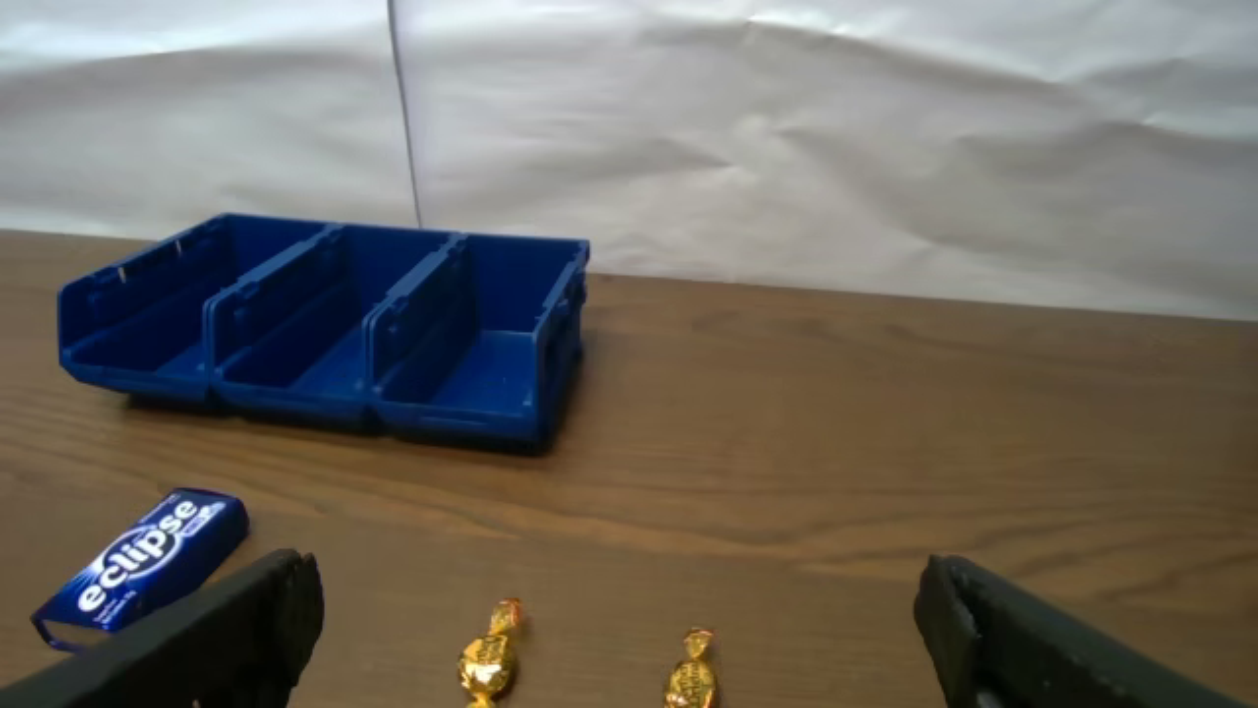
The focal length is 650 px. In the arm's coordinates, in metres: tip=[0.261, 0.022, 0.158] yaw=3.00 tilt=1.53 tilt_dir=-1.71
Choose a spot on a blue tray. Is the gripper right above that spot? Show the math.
Blue tray: at (315, 364)
Going straight down, the gripper lands: below the picture
Error right in the picture ≈ -0.226 m
Error up in the picture ≈ 0.316 m
Picture right, in the arm's axes = (cos(yaw), sin(yaw)) = (cos(3.00), sin(3.00)) = (-0.990, 0.141)
Picture up, in the arm's axes = (-sin(yaw), cos(yaw)) = (-0.141, -0.990)
Move = error right × picture right + error up × picture up = -0.226 × (-0.990, 0.141) + 0.316 × (-0.141, -0.990) = (0.179, -0.345) m
New position = tip + move = (0.261, 0.022) + (0.179, -0.345) = (0.440, -0.323) m
Length of the move = √(0.179² + (-0.345)²) = 0.389 m
Lined up (within 0.02 m)? 0.389 ≥ 0.02, so no
